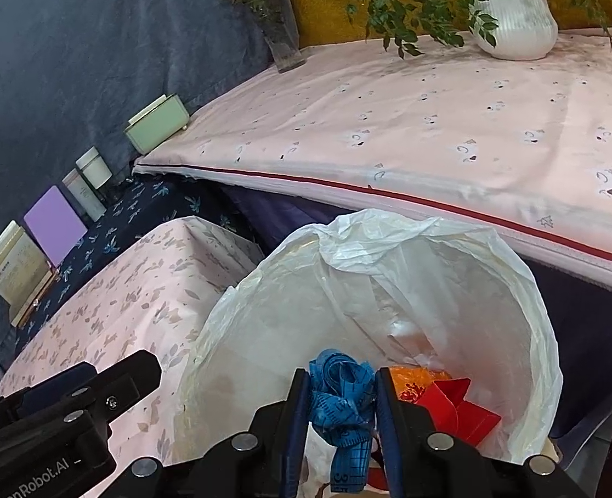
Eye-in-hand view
[request] Find the difference in distance from the camera, the surface at column 117, row 180 versus the surface at column 378, row 161. Give it in inches.
[reply] 28.2 inches
[request] Estimate the distance between the camera and the surface at column 549, row 56. Give it in inches.
[reply] 15.7 inches
[request] For this image, determine the depth of the surface at column 91, row 97. Give it in inches.
[reply] 33.6 inches
[request] Length of the straight line joining the surface at column 549, row 56 and the surface at column 117, row 180 (inches)?
[reply] 48.3 inches
[request] From where this photo was taken, how far away is the surface at column 319, row 75 (inches)?
[reply] 28.5 inches
[request] Say the depth of the surface at column 406, row 411. Give it in inches.
[reply] 3.3 inches
